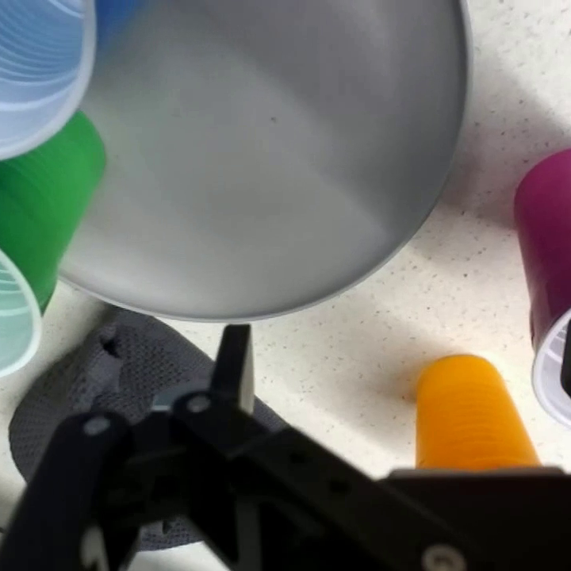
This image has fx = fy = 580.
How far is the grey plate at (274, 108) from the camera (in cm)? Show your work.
True size ≈ 17.4 cm
Edges: (109, 160), (450, 160)
Size in pixels = 450 - 109 = 341 px
Distance = focal length · true size / size in pixels = 580 · 17.4 / 341 = 29.6 cm
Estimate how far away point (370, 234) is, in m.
0.314
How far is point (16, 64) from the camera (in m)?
0.208
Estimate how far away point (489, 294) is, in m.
0.347
